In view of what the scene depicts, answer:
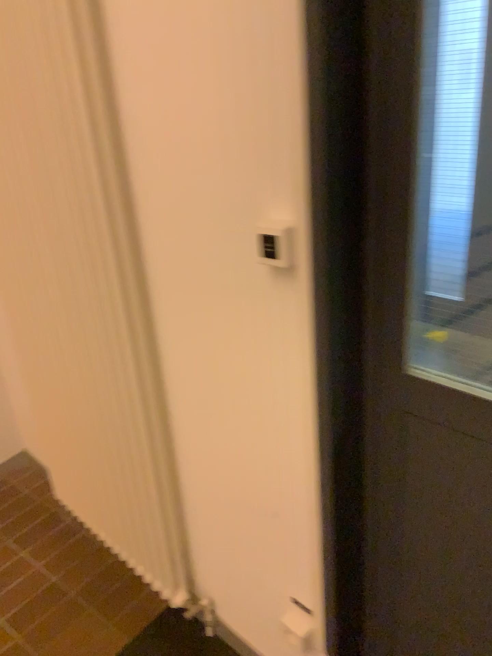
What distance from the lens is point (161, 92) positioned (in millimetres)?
1035

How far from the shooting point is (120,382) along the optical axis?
56.6 inches

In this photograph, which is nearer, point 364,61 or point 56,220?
point 364,61

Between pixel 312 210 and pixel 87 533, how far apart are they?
5.60ft

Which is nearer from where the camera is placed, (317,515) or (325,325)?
(325,325)

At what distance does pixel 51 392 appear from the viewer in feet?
5.82

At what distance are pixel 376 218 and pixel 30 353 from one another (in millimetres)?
1262

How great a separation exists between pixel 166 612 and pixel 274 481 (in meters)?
0.87

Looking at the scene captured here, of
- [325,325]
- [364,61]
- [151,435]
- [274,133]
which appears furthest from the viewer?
[151,435]

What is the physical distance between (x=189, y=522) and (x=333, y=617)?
479 millimetres

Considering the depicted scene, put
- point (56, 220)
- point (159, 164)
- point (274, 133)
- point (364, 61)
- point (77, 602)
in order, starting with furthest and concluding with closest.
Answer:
point (77, 602), point (56, 220), point (159, 164), point (274, 133), point (364, 61)

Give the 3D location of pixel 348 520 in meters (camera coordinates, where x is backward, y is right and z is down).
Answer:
(-1.21, 0.23, 0.44)

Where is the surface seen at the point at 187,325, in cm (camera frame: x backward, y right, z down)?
(-123, -13, 1)

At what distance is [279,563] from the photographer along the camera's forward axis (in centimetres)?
132

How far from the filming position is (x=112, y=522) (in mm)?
1788

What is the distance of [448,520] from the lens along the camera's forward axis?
3.41ft

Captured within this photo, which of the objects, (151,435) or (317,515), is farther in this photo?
(151,435)

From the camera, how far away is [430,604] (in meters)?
1.15

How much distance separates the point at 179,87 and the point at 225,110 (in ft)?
0.38

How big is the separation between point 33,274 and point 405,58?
1100 mm

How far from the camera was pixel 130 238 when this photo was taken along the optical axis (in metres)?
1.24

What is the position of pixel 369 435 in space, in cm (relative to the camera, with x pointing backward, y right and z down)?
(-101, 23, 21)

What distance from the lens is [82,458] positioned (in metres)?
1.81
